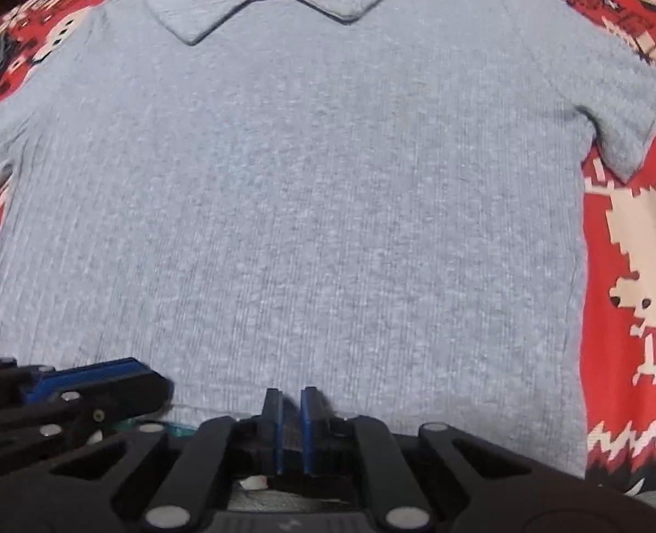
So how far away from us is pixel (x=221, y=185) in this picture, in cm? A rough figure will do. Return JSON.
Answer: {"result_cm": 21}
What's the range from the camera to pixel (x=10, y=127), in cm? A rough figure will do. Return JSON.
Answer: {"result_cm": 27}
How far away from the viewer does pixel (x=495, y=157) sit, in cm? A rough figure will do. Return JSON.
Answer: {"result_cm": 20}
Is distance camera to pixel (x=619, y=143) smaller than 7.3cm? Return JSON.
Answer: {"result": false}
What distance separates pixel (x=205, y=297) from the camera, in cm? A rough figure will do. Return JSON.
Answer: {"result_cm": 19}
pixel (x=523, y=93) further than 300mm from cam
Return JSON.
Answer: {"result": false}
